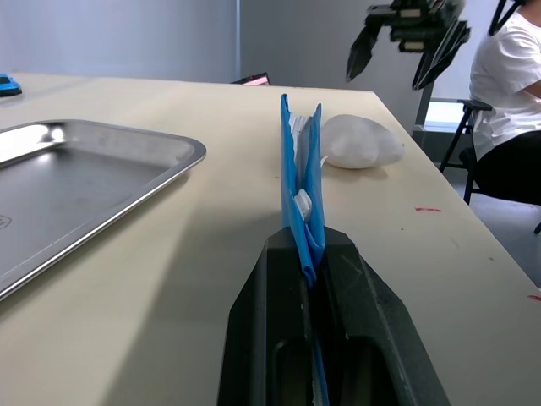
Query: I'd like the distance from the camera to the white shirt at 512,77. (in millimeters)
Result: 1041 mm.
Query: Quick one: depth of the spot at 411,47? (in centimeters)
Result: 36.1 cm.
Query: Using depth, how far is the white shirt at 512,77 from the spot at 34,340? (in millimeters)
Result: 1338 mm.
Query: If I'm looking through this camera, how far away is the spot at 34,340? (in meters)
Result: 0.149 m.
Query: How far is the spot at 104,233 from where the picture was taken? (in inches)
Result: 8.7 in.
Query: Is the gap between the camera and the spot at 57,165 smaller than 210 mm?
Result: No.
